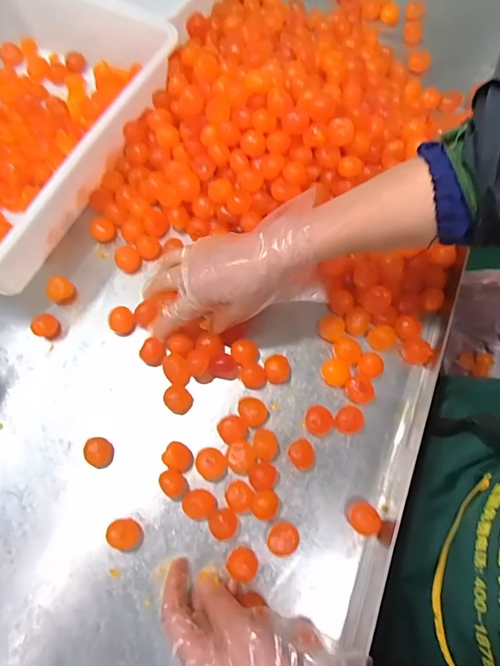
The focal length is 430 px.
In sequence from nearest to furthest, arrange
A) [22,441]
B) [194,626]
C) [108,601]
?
[194,626], [108,601], [22,441]

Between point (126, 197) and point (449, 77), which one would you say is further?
point (449, 77)

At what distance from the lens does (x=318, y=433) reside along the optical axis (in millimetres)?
464

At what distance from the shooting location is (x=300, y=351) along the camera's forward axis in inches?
19.76

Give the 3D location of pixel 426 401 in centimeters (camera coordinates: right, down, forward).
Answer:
(19.0, 7.4, 46.7)

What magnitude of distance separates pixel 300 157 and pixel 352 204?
14.7 cm

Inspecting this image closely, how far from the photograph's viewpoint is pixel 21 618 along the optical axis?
0.405m

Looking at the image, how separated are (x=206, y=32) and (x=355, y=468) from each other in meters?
0.622

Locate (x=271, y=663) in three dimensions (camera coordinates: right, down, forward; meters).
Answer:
(0.016, 0.249, 0.327)

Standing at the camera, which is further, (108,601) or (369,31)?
(369,31)

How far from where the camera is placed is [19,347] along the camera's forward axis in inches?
19.67

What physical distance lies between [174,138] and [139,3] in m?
0.392

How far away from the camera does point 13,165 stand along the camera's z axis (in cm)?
54.9

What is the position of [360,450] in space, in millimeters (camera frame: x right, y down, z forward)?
(118, 126, 465)

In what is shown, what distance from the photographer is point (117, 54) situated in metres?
0.609

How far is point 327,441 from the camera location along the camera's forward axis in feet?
1.535

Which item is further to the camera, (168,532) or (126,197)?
(126,197)

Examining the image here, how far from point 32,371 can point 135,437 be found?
5.54 inches

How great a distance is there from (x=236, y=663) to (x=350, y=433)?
231 mm

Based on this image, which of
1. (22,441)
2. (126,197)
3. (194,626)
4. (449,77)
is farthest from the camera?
(449,77)

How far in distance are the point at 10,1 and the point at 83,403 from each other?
1.955 feet

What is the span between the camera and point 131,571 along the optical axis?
0.423 m

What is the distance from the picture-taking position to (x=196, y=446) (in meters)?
0.466
